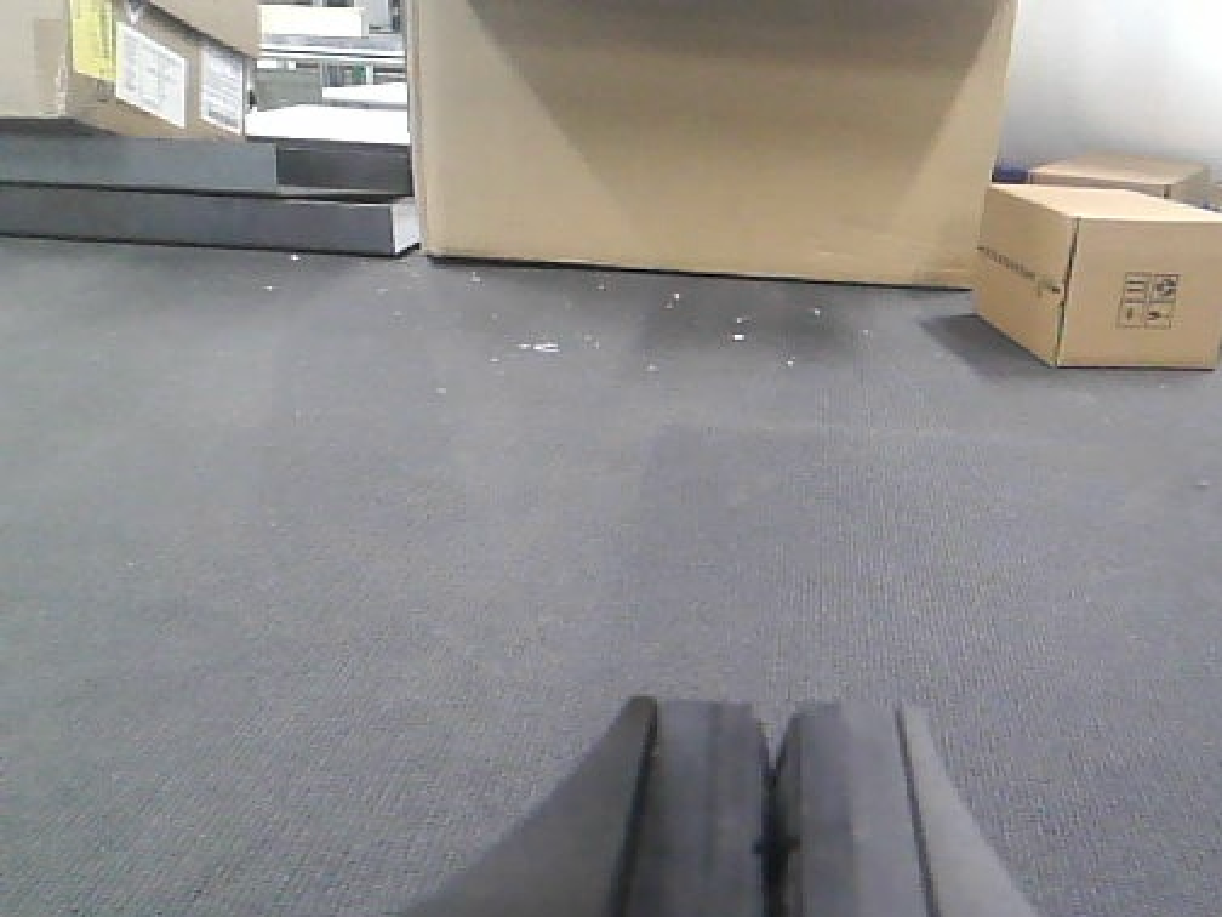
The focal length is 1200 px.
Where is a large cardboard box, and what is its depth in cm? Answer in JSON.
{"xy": [811, 139], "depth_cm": 90.4}
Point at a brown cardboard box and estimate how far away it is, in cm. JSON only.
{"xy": [1194, 175], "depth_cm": 97.2}
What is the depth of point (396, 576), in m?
0.447
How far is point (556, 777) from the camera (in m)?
0.339
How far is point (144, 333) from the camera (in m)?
0.718
